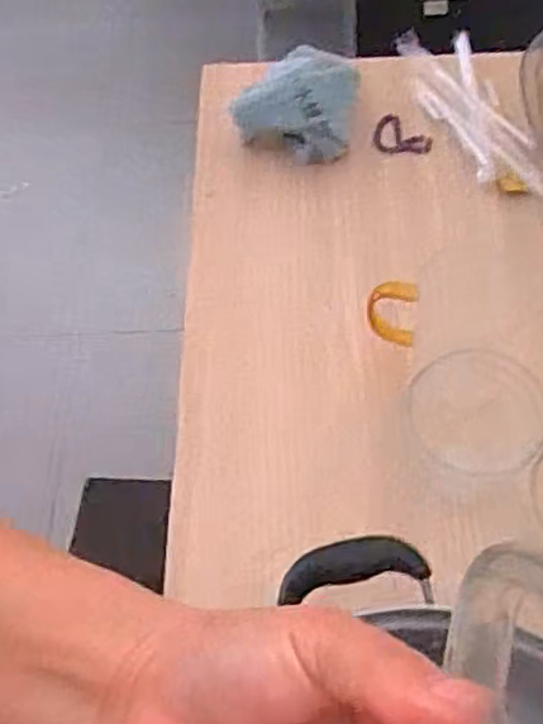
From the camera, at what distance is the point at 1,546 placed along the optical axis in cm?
26.1

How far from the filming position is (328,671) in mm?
201

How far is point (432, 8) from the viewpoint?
1110 millimetres

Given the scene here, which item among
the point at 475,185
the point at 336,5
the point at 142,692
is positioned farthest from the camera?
the point at 336,5

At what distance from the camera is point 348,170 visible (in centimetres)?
68.0

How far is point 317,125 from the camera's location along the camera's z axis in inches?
26.42

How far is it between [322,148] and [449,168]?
11.3 centimetres

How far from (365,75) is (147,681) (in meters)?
0.66

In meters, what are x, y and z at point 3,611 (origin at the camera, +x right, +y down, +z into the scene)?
(-0.078, 0.073, 0.241)

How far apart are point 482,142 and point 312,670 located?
0.57 meters

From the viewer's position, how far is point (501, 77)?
0.75 metres

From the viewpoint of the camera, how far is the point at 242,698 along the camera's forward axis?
0.698 feet

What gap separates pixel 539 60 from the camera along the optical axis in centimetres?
76.3

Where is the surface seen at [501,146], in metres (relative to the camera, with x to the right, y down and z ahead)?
(0.202, -0.189, 0.668)

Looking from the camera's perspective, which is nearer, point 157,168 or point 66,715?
point 66,715

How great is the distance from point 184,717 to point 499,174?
55.9 cm

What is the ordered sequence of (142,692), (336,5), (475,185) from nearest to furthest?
(142,692), (475,185), (336,5)

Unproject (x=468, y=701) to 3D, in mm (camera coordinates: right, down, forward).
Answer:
(44, 75, 175)

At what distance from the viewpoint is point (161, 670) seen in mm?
225

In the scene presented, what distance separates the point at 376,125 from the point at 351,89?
55 mm

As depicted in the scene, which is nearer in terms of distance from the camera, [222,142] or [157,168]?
[222,142]

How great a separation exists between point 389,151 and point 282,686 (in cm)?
57.0
